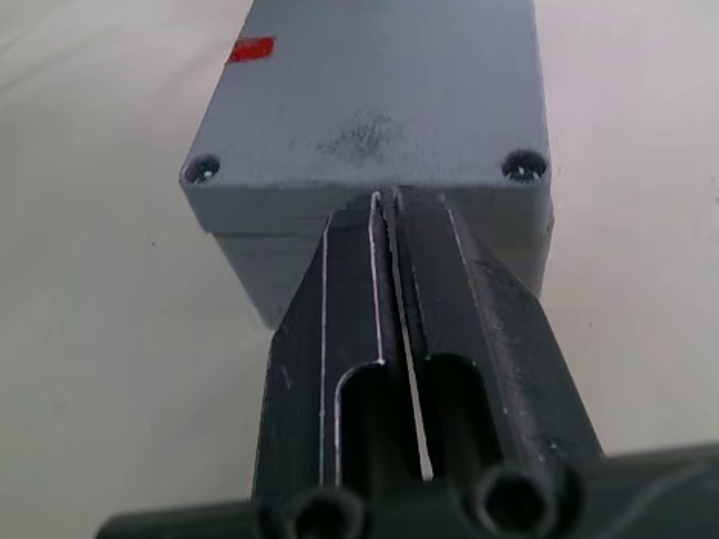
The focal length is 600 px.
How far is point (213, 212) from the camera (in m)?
0.110
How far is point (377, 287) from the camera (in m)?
0.071
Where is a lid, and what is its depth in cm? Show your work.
Location: (377, 80)
Opposite edges: (211, 99), (541, 97)
Size in pixels = √((541 - 211)² + (99 - 97)²) = 330 px
Actual size ≈ 6.4 cm
Distance = focal length · actual size / size in pixels = 600 · 6.4 / 330 = 11.6 cm
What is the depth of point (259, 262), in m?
0.117
